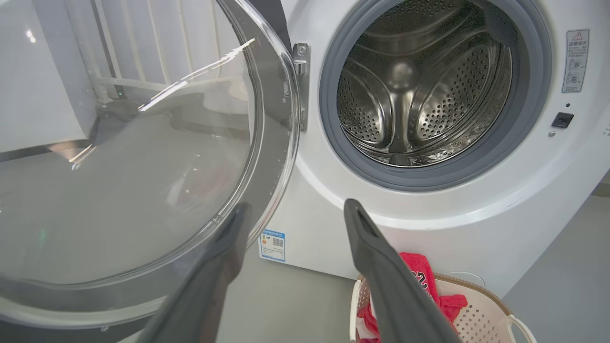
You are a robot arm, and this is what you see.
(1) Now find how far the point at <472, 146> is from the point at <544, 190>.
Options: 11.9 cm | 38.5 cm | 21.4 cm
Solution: 11.9 cm
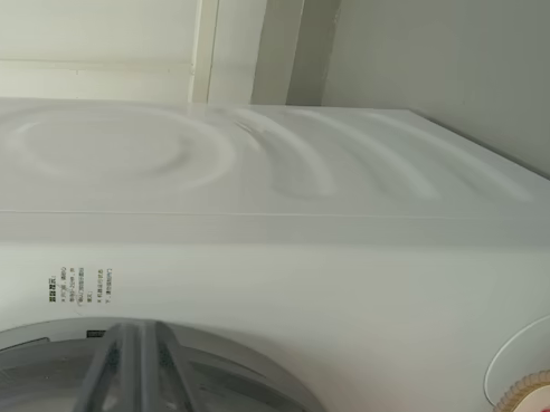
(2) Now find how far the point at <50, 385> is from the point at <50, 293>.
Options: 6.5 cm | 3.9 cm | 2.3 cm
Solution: 6.5 cm
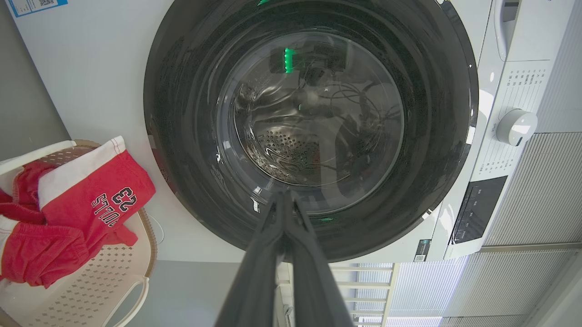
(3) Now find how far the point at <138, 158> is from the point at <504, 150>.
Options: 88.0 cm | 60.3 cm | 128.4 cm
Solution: 60.3 cm
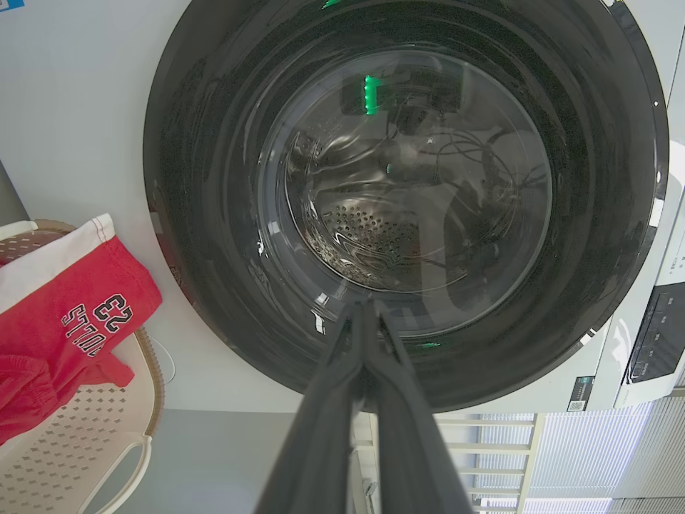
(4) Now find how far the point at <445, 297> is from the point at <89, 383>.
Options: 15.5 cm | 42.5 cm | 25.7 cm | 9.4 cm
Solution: 42.5 cm
